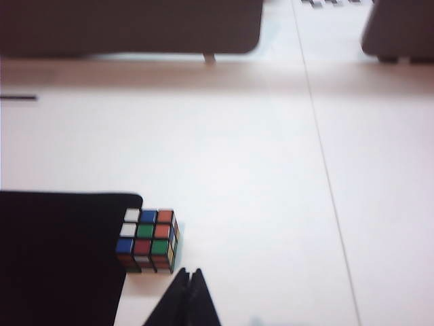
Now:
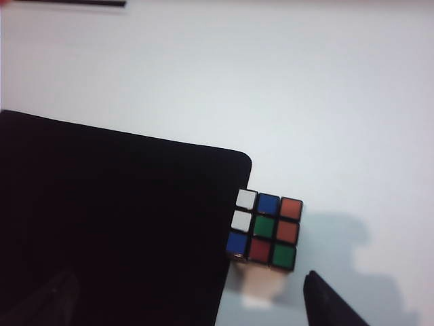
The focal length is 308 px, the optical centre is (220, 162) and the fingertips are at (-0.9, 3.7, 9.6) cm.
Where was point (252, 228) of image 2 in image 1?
[136, 233]
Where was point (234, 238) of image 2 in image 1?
[122, 242]
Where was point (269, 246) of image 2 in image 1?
[149, 243]
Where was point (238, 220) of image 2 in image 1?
[125, 229]
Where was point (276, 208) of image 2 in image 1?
[154, 217]
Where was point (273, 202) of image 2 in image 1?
[152, 214]
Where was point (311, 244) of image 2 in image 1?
[189, 250]
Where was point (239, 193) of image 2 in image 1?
[126, 211]
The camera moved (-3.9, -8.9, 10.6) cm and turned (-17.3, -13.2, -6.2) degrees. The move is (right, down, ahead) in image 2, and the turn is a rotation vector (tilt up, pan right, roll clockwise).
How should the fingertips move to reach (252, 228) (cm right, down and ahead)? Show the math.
In image 1: (136, 233)
Lens distortion: small
Corrected for the turn = (136, 233) rotated by (17.3, 13.2, 6.2) degrees = (208, 133)
Disparity in y = 133 − 228 = -95 px
Pixels from centre = 133 − 162 = -29 px
Depth = (focal length × move down − pixels from centre × move ahead) / disparity = (308 × (-8.9) − (-29) × 10.6) / (-95) = (-2741.2 − (-307.4)) / (-95) = -2433.8 / (-95) = 25.6 cm
Right of the camera = (x − centre x) × depth / focal length = (252 − 220) × 25.6 / 308 = 2.7 cm
Down from the camera = (y − centre y) × depth / focal length = (228 − 162) × 25.6 / 308 = 5.5 cm
Offset = (right, down, depth) − fingertips = (2.7, 5.5, 25.6) − (-0.9, 3.7, 9.6) = (3.6, 1.8, 16.0) cm
Between the fingers? no
